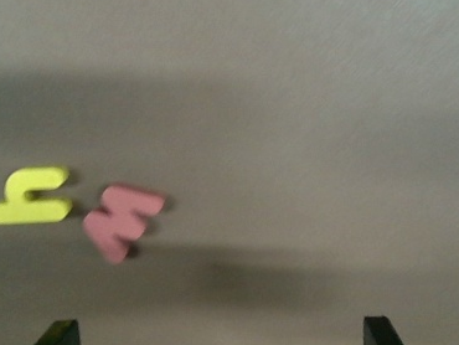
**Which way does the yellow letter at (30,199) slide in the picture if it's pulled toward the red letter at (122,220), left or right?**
right

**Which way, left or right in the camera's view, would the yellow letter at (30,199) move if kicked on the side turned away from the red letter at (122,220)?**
right

